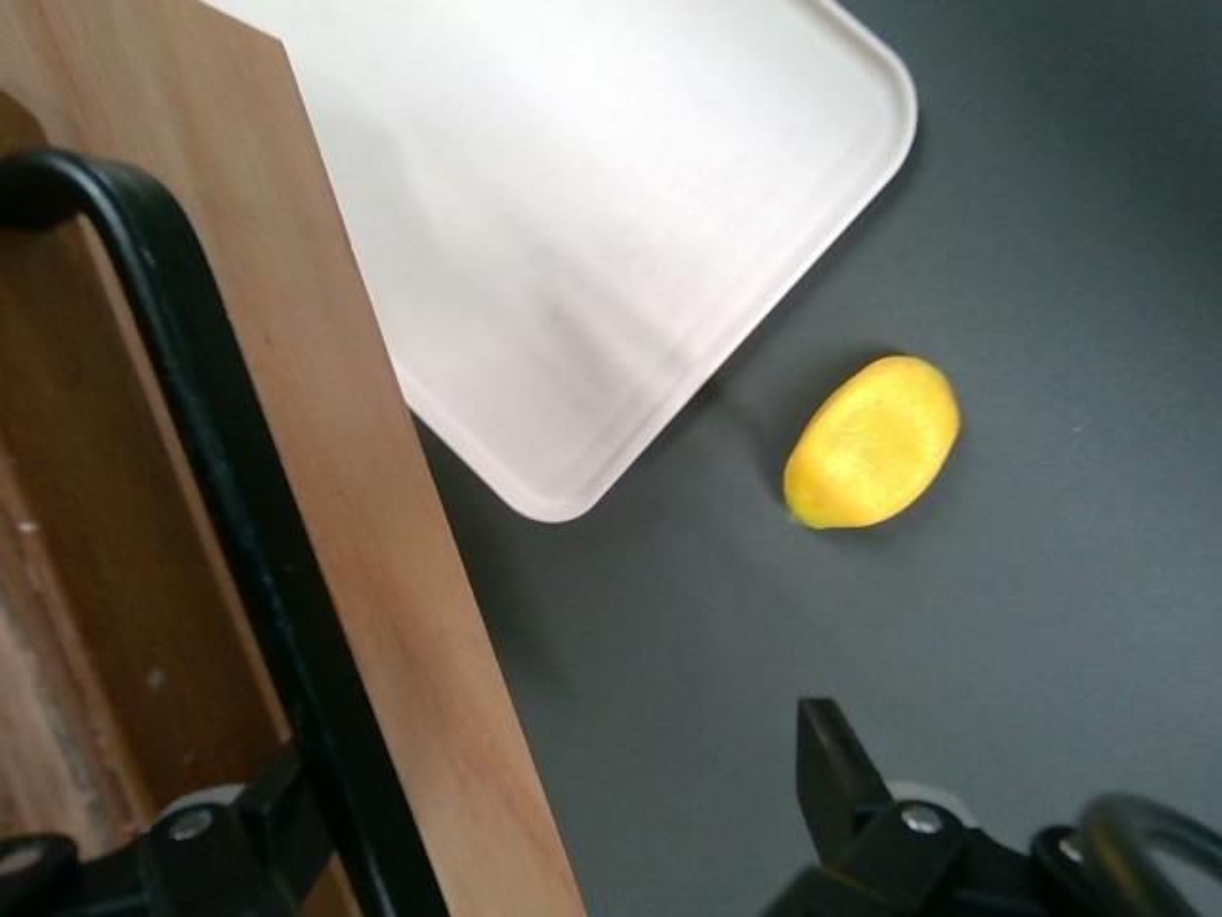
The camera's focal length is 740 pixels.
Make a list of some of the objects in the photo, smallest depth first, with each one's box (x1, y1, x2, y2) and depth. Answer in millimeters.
yellow lemon: [783, 355, 960, 529], 300 mm
white plastic tray: [210, 0, 916, 522], 357 mm

